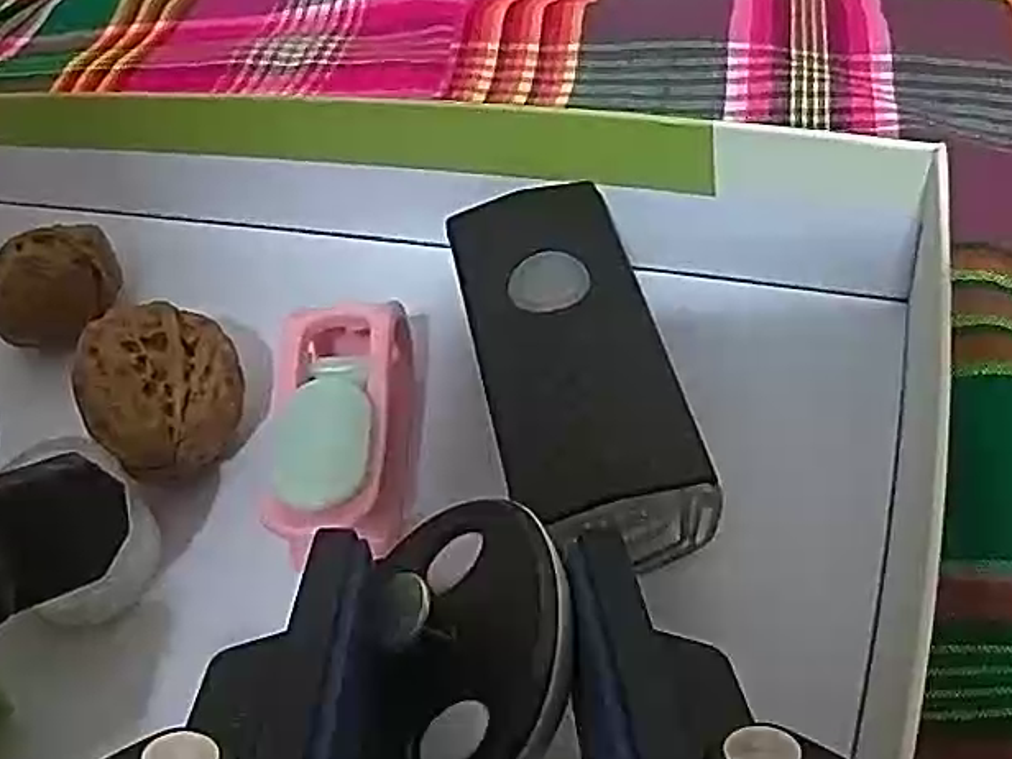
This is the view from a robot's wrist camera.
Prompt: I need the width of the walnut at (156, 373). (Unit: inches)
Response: 1.1 inches

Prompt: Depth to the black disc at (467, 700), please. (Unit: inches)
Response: 4.4 inches

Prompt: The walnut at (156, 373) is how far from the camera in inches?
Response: 6.2 inches

